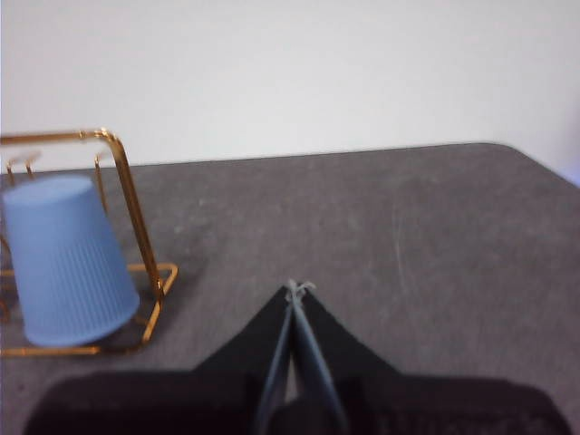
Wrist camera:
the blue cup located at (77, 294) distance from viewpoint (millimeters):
287
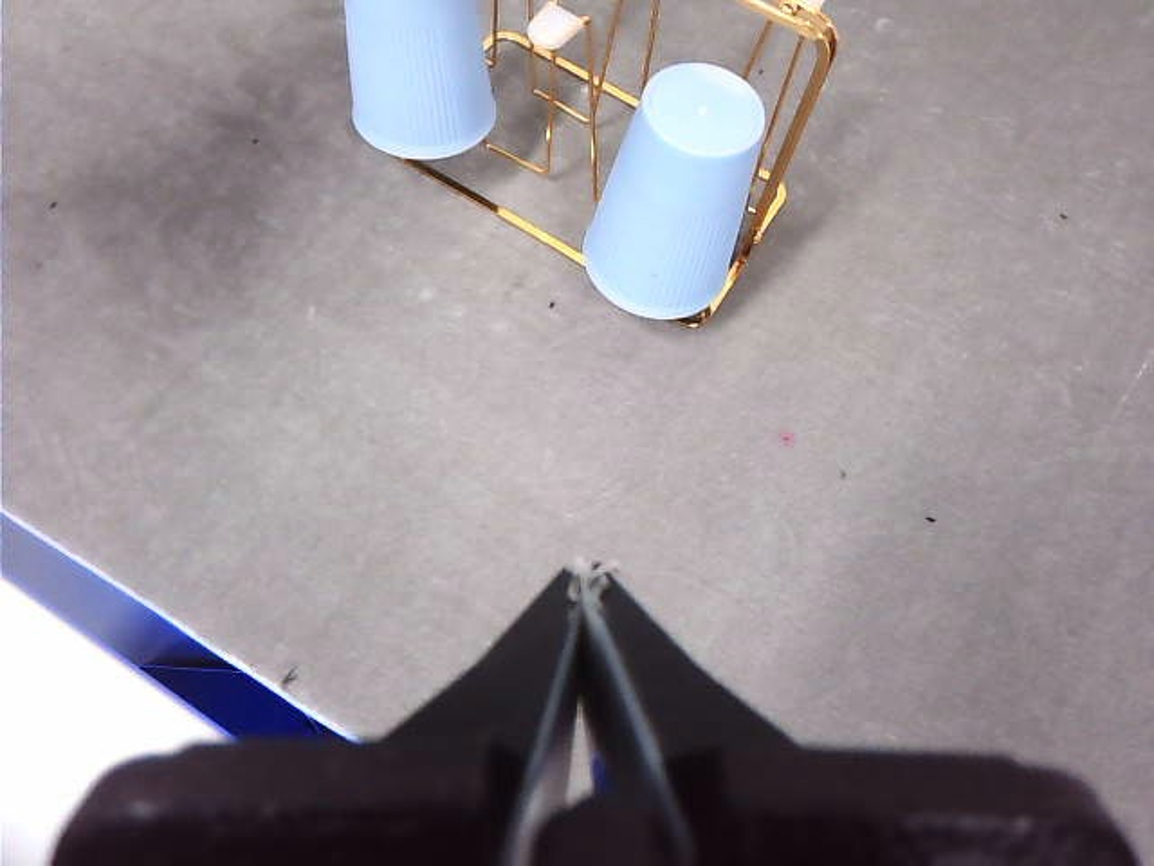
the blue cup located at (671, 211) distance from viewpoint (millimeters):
376
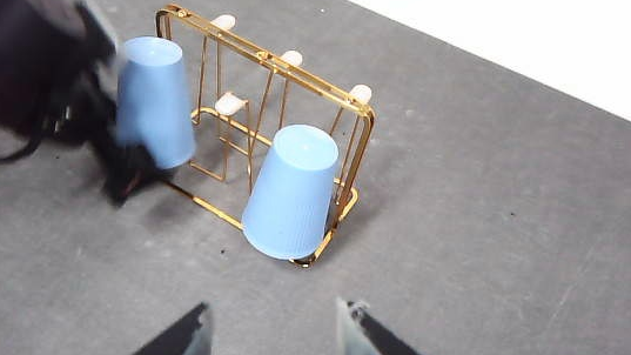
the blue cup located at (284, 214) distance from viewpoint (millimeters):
459
